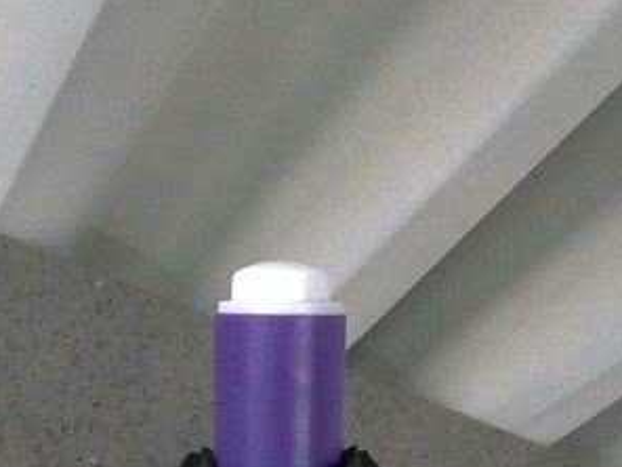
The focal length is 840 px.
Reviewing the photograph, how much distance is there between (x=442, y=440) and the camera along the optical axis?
1.482 feet

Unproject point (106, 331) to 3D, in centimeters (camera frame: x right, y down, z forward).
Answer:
(-8.8, 4.2, 35.0)

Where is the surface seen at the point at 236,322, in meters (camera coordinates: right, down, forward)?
(-0.008, 0.010, 0.094)

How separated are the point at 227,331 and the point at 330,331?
1.2 centimetres

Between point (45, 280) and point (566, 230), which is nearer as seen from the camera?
point (45, 280)

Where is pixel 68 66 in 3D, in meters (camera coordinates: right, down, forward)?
(-0.087, -0.060, 0.298)

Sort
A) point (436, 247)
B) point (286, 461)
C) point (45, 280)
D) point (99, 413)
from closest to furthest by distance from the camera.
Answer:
point (286, 461), point (99, 413), point (45, 280), point (436, 247)

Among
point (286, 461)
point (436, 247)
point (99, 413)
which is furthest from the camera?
point (436, 247)

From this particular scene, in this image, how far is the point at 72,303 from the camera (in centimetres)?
35.0

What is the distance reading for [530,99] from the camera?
33.8cm

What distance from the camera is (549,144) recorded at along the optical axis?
0.37m

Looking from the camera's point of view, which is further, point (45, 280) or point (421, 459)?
point (421, 459)

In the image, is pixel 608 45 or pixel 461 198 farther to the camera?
pixel 461 198

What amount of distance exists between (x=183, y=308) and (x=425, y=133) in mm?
137

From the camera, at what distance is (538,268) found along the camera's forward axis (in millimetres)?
457

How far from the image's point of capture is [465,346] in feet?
1.59

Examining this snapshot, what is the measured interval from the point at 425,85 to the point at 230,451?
279mm

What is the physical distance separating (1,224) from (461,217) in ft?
0.67

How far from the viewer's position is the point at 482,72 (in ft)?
1.11

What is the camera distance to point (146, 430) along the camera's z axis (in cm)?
32.5

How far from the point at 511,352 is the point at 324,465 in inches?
15.64

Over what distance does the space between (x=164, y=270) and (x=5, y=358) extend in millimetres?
124

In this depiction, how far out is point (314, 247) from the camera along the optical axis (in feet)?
1.29
